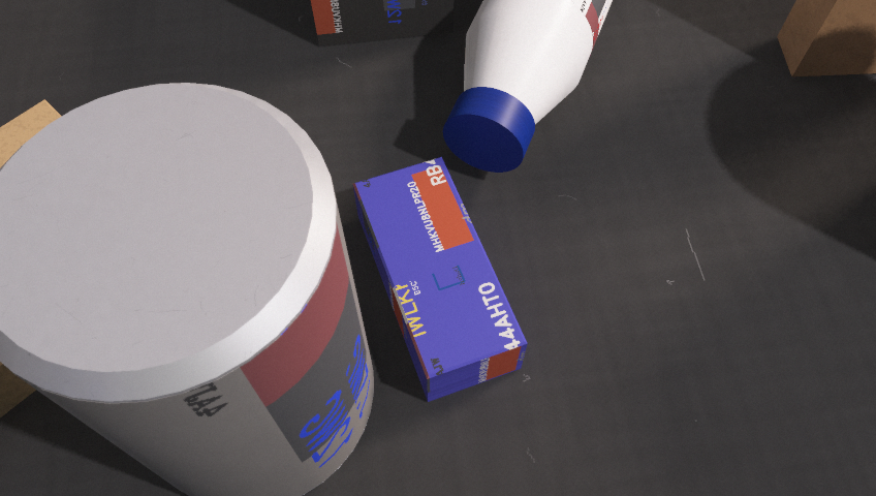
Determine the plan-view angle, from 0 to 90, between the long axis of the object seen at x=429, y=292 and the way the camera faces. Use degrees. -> 20
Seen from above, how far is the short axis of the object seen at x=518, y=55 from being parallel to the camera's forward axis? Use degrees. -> 68
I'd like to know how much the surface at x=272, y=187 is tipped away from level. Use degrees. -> 0
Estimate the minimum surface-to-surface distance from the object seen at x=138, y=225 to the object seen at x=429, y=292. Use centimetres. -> 1.3
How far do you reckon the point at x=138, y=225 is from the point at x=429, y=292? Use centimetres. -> 10.7
